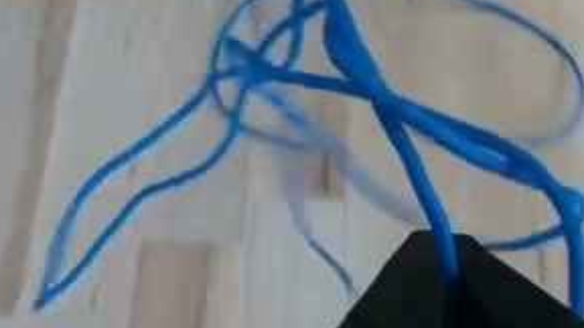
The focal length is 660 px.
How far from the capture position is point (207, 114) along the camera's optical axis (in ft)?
1.004

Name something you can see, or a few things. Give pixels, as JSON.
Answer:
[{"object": "blue strands", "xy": [370, 86]}]

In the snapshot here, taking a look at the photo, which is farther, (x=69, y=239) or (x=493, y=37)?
(x=493, y=37)

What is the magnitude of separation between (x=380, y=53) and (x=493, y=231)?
10.1cm

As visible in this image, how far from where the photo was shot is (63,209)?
0.293 meters

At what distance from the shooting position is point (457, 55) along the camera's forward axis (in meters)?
0.316

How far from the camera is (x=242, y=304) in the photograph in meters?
0.280

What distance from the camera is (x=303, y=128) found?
0.998ft

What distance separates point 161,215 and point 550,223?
0.174 metres

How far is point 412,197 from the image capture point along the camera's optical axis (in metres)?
0.294

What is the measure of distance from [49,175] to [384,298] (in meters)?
0.246

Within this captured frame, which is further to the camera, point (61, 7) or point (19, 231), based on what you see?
point (61, 7)

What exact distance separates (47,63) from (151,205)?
84mm

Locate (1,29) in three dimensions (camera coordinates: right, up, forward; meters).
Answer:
(-0.132, 0.062, 0.319)

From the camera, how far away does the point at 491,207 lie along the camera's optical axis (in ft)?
0.957

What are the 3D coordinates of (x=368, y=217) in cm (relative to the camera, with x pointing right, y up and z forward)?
(3.5, -2.4, 29.1)

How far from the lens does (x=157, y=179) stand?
0.973 ft
